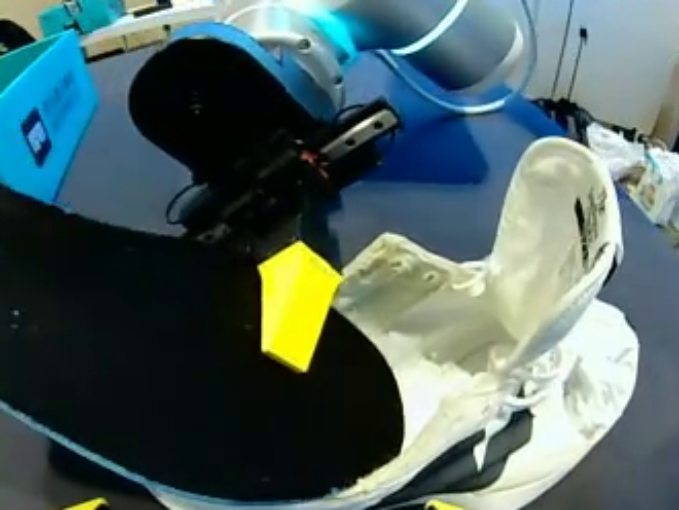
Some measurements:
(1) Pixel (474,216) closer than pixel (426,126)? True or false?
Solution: true
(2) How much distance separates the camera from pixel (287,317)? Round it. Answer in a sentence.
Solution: Pixel (287,317) sits about 14 cm away.
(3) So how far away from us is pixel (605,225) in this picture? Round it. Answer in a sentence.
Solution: I'd say 12 cm.
